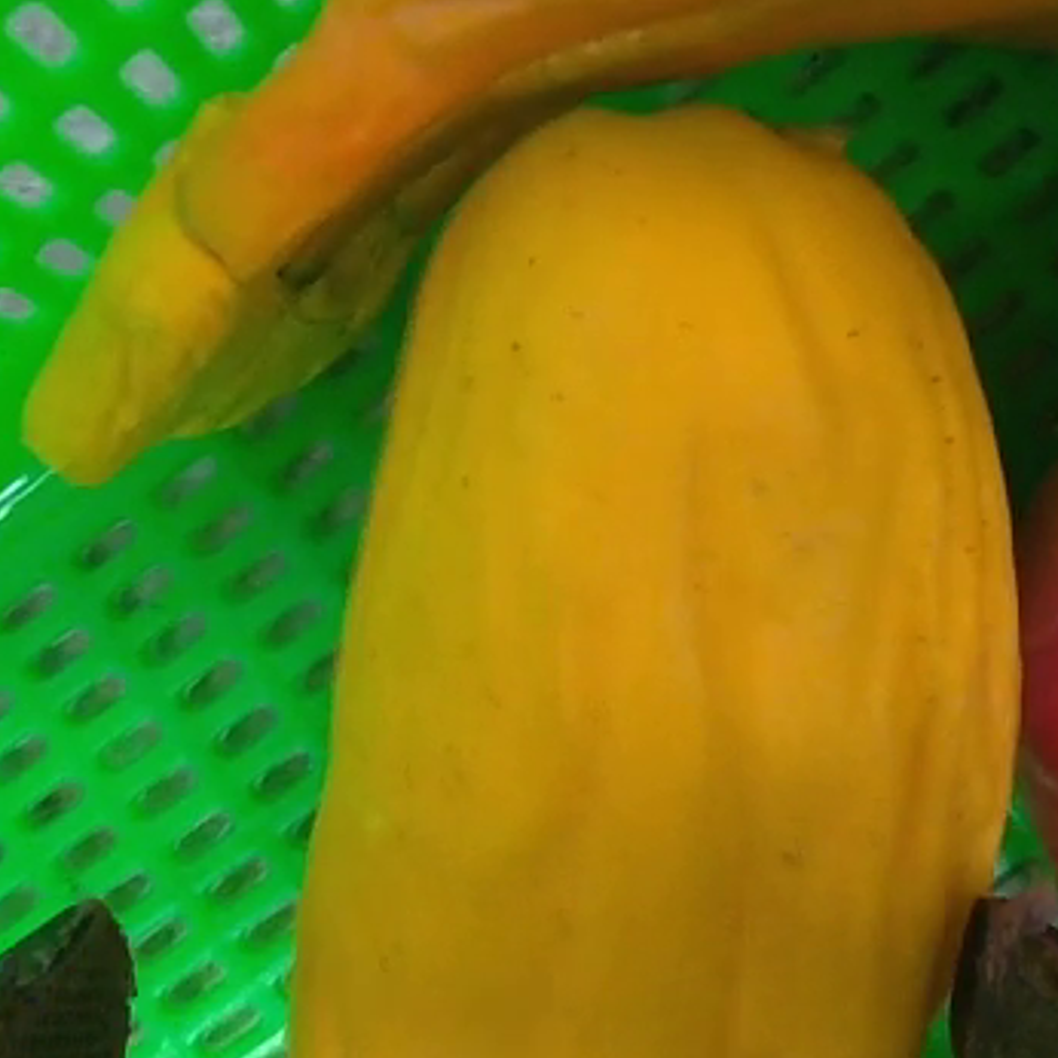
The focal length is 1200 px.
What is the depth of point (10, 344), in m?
0.119
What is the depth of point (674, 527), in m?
0.079
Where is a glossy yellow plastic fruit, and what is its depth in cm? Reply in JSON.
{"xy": [677, 677], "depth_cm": 7.9}
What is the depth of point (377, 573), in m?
0.088
